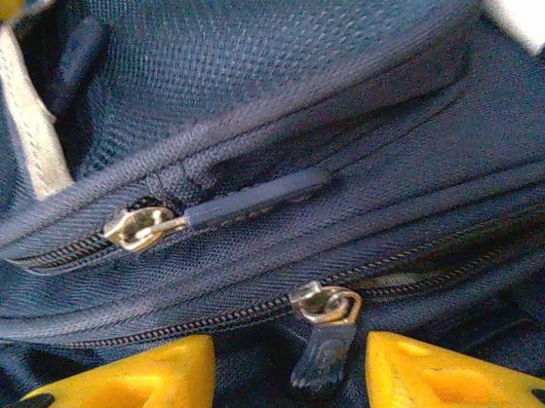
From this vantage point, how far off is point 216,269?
It's about 0.078 meters away.
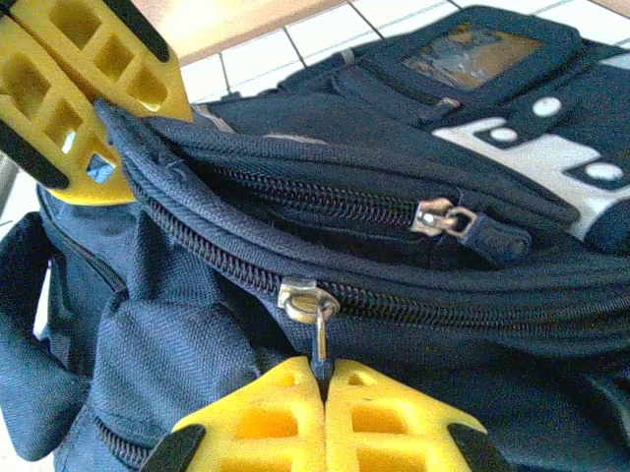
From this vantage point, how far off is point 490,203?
It's about 0.111 meters away.
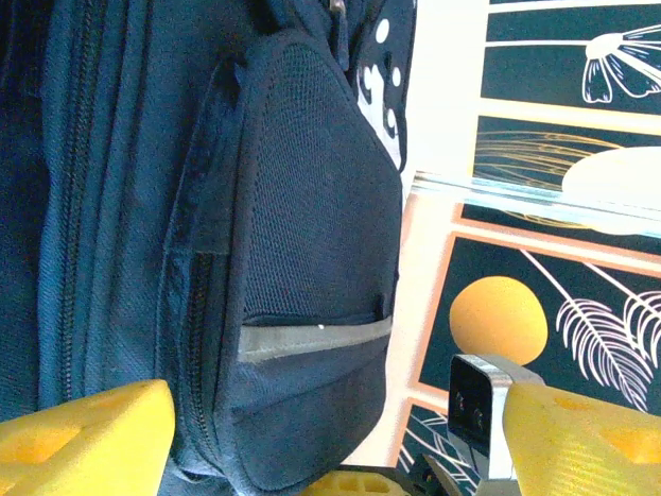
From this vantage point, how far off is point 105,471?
It's about 0.067 meters away.
